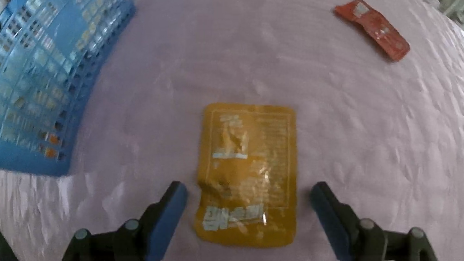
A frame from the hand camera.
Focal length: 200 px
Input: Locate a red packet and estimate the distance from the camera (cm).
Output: (373, 28), 15.6cm
